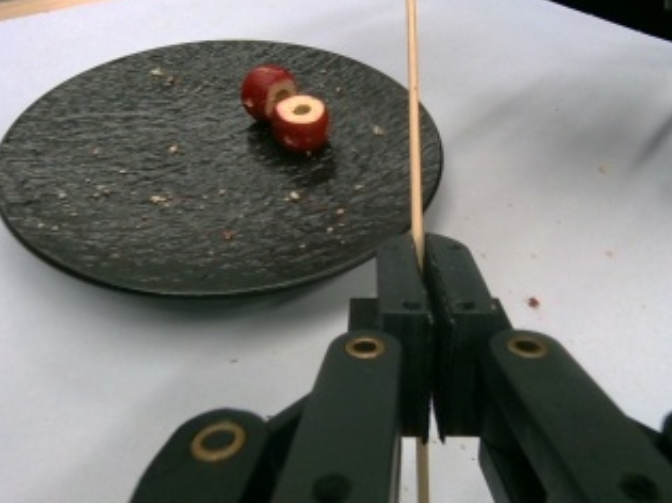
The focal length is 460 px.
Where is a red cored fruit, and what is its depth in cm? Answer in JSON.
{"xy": [269, 82], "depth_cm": 24.5}
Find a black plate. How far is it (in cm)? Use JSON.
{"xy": [156, 197], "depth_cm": 21.2}
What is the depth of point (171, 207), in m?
0.208
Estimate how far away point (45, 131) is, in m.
0.221
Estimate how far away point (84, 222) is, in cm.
18.9
